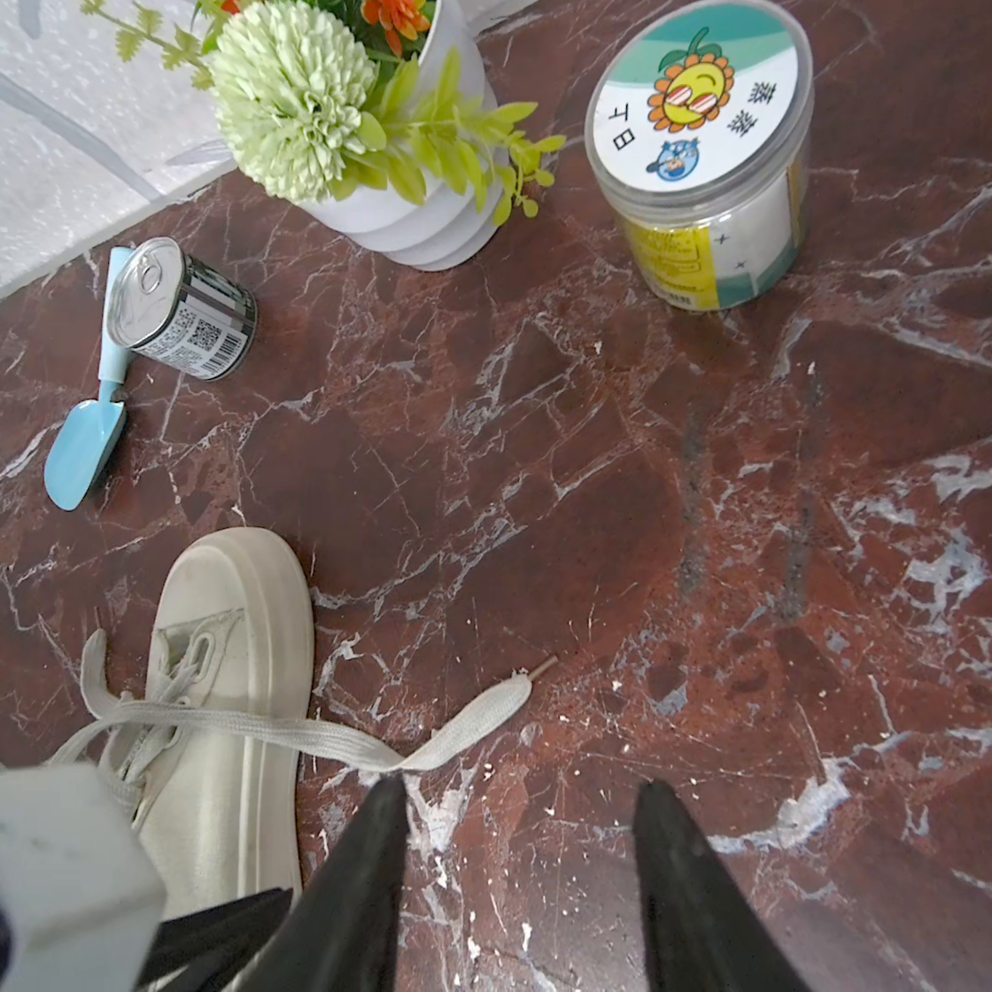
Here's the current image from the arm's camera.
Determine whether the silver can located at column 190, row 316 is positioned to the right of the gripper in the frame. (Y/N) N
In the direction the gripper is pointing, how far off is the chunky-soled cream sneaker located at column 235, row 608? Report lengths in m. Close to 0.197 meters.
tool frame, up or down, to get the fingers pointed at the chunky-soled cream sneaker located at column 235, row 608 It's down.
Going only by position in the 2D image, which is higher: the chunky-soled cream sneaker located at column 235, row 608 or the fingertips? In the 2D image, the chunky-soled cream sneaker located at column 235, row 608 appears higher than the fingertips.
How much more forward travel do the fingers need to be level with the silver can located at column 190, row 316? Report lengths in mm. Around 338 millimeters to go.
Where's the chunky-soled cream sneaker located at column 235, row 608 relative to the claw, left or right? The answer is left.
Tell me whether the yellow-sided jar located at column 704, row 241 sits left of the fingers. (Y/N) N
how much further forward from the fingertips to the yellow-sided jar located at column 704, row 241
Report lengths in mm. 192 millimeters ahead.
